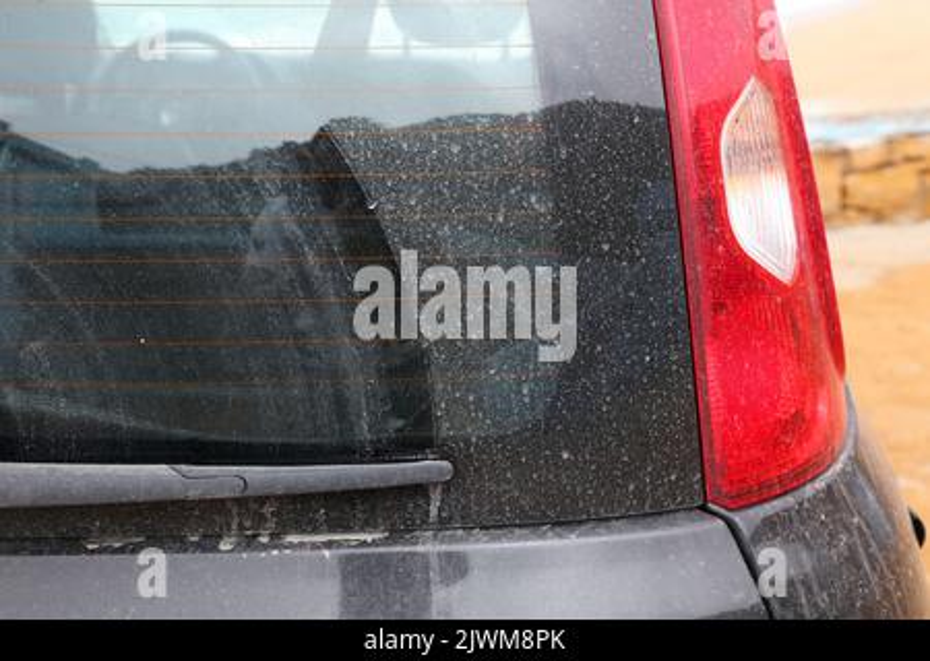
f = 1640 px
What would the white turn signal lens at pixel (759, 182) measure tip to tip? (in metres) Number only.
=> 0.150
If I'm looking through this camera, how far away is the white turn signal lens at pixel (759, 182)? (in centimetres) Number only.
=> 125.4
